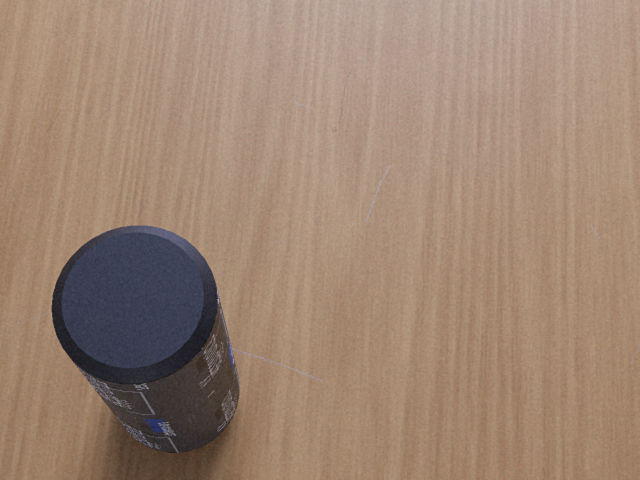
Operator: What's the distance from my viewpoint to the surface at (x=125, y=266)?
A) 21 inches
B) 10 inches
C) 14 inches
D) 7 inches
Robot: C
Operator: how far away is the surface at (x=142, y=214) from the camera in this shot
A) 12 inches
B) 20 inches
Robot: B
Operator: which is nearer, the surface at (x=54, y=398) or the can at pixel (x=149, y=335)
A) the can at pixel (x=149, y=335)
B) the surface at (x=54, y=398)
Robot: A
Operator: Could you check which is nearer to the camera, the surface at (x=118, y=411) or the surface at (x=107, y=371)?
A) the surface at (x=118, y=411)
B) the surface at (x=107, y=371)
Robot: B
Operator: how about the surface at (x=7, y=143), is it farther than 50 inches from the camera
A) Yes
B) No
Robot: B
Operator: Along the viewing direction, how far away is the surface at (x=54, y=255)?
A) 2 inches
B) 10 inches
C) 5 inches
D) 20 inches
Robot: D
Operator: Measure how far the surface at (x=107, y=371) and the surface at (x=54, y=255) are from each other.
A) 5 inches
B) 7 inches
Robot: B
